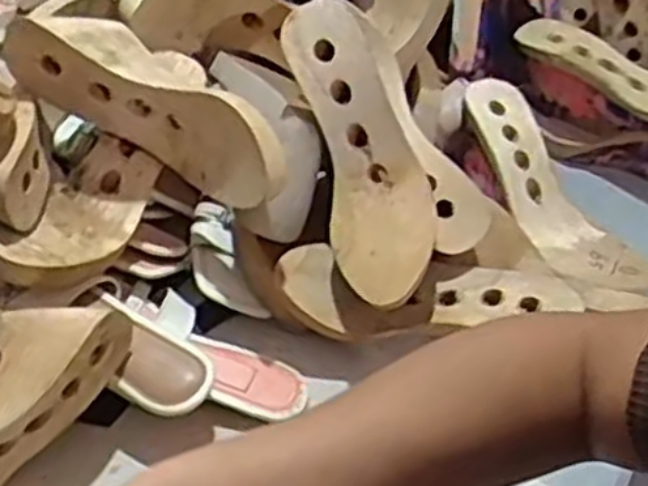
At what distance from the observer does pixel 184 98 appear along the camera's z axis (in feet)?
2.27

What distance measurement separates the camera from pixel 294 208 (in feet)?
2.34

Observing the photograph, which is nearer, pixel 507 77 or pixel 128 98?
pixel 128 98

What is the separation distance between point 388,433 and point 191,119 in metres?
0.39

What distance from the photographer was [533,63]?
0.88 m

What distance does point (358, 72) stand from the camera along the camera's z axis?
2.259ft

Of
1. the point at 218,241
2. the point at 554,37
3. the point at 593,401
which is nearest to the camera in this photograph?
the point at 593,401

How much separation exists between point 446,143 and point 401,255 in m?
0.22

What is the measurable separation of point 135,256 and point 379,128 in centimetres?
21.5

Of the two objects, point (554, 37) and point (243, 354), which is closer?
point (243, 354)

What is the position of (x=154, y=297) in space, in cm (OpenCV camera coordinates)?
(-13.3, 4.3, 74.3)

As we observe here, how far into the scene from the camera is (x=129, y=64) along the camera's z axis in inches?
27.53

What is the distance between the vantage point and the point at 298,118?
718 millimetres

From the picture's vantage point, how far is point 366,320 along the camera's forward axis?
0.71m

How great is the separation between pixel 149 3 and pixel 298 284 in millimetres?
259

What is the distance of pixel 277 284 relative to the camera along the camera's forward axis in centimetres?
71.8

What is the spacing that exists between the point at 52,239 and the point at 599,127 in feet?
1.66

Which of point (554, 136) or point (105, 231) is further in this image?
point (554, 136)

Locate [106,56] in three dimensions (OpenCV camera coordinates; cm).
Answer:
(-15.9, -13.6, 69.5)

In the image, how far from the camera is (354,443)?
367 mm

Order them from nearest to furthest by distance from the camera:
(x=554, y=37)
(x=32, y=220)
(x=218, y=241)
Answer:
(x=32, y=220), (x=218, y=241), (x=554, y=37)

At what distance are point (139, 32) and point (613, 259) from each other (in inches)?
17.16

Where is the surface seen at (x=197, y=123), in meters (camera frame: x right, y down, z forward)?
(-0.093, -0.089, 0.700)
